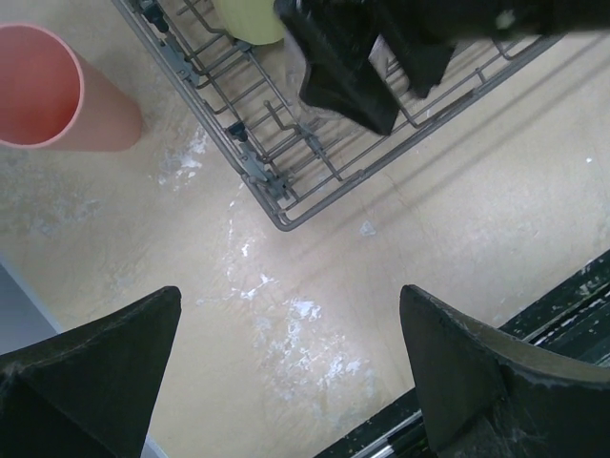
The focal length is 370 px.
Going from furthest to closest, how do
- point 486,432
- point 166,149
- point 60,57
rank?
point 166,149, point 60,57, point 486,432

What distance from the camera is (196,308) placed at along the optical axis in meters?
0.407

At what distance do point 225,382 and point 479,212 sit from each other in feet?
1.115

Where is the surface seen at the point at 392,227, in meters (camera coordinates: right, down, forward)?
(0.090, -0.005, 0.403)

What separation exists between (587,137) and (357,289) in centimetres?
29.9

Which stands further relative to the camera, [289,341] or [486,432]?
[289,341]

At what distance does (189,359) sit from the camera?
412 mm

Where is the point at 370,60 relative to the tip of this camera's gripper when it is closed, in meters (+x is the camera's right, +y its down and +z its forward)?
(0.038, -0.109, 0.033)

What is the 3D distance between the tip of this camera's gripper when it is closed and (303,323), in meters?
0.274

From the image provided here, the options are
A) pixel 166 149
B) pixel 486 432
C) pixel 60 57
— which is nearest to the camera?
pixel 486 432

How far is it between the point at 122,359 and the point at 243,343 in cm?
32.3

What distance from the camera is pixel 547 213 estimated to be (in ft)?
1.329

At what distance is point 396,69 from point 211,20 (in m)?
0.197

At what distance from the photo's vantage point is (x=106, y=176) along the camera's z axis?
0.393 meters

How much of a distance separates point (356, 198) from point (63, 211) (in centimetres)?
31.7

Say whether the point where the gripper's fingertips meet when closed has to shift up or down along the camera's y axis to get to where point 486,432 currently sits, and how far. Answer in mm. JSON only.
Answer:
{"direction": "down", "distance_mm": 18}

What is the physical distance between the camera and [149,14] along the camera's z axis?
10.48 inches

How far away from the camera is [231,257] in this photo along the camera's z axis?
403 mm

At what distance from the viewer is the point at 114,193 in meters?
0.395

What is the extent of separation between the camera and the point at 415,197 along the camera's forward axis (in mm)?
401

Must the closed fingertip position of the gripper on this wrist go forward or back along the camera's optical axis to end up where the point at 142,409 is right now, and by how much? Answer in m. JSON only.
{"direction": "back", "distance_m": 0.035}

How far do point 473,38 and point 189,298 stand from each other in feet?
1.170

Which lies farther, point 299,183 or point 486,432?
point 299,183

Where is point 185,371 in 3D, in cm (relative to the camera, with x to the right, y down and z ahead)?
(-14.0, 15.6, 41.4)

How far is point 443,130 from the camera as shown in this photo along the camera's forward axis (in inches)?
15.54

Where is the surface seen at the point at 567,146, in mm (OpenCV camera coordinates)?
(280, -93, 399)
